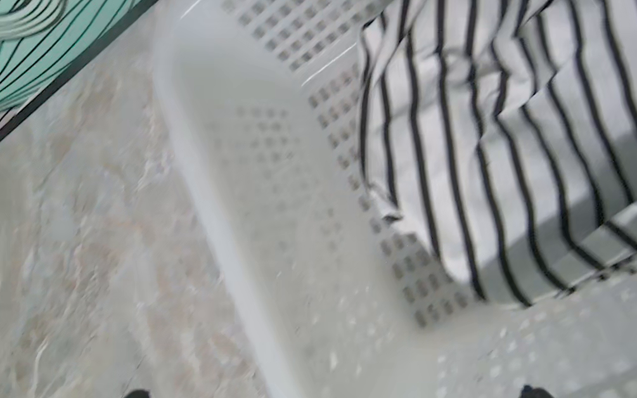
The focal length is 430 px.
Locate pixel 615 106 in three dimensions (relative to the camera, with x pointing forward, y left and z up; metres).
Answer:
(0.228, -0.164, 0.048)

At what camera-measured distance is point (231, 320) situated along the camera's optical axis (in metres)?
0.347

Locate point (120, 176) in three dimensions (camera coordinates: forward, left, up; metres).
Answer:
(0.394, 0.179, 0.020)

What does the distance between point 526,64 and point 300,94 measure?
146mm

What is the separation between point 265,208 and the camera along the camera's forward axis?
9.23 inches

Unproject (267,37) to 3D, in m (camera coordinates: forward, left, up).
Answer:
(0.258, 0.031, 0.094)

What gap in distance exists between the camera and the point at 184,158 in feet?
0.733

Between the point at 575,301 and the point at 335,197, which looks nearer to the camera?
the point at 575,301

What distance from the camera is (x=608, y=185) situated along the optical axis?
0.741 ft

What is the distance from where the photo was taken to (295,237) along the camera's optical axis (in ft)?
0.793

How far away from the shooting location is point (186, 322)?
365 mm

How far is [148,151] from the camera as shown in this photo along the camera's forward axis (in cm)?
38.0

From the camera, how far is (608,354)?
7.33 inches

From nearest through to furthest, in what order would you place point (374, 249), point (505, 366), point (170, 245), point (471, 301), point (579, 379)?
point (579, 379) → point (505, 366) → point (471, 301) → point (374, 249) → point (170, 245)

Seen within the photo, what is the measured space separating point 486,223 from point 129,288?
12.16 inches

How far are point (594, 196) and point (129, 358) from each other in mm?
376

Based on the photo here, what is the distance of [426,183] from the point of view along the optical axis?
23.4 cm

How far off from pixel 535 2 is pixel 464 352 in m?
0.186

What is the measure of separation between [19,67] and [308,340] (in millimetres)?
402

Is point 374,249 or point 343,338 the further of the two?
point 374,249

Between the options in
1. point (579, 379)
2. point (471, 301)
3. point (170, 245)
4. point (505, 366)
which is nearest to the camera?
point (579, 379)

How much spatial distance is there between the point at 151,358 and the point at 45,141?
0.229 m

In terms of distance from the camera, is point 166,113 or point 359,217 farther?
point 359,217
